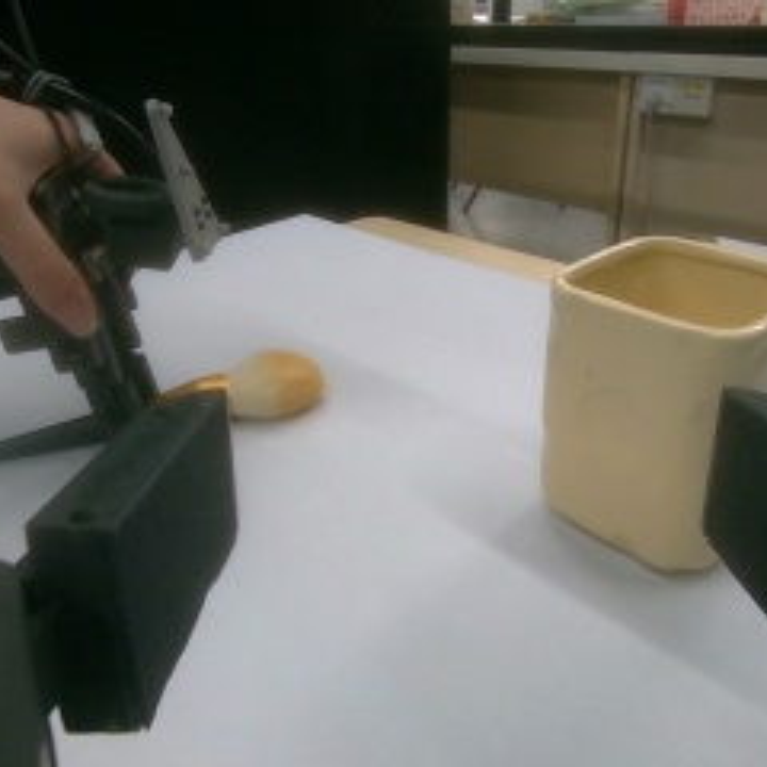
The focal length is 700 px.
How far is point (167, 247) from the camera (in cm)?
32.4
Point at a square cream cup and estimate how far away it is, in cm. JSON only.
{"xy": [672, 397], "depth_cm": 23.5}
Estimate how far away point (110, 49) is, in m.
1.126
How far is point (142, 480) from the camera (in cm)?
7.2
